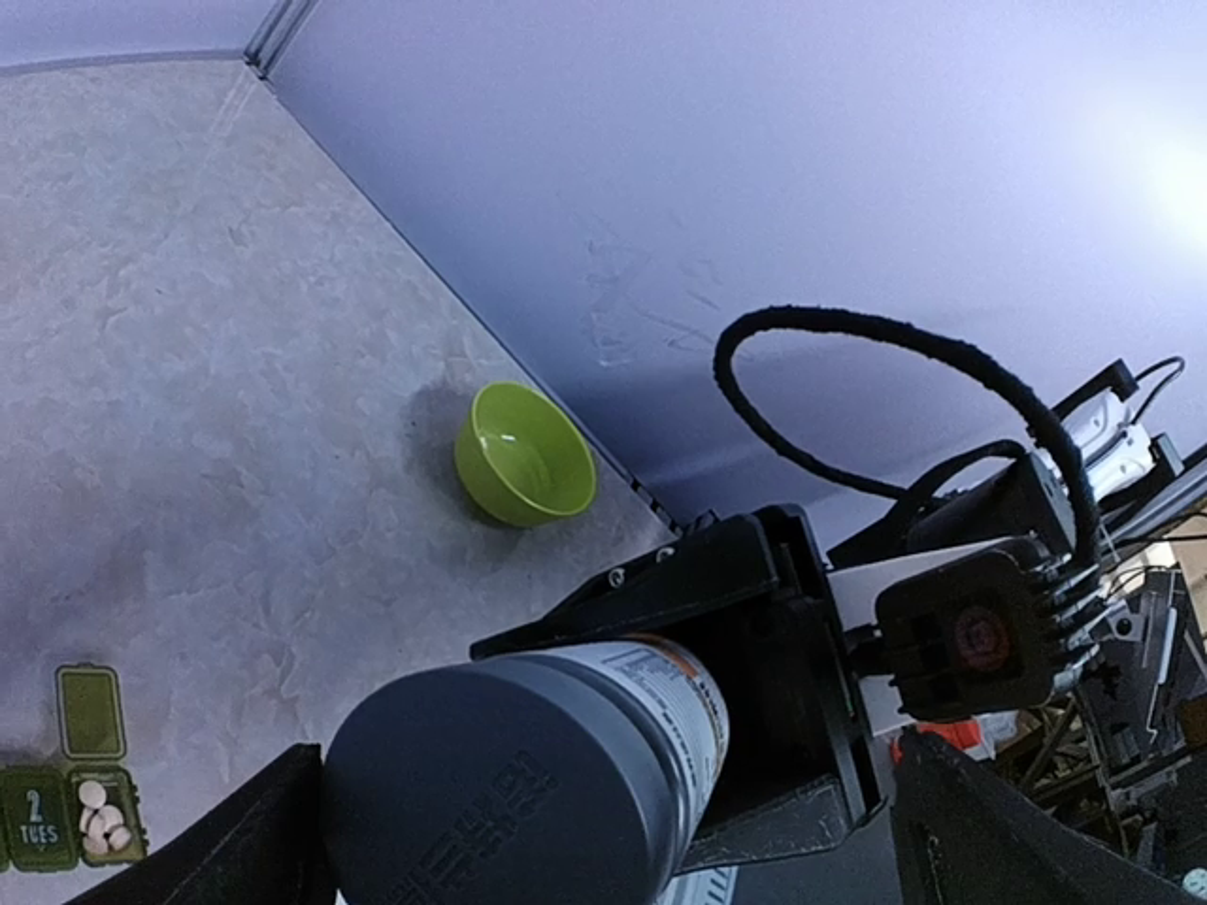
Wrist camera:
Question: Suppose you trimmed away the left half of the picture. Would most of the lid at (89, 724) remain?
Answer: no

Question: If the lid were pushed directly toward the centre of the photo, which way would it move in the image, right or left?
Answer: right

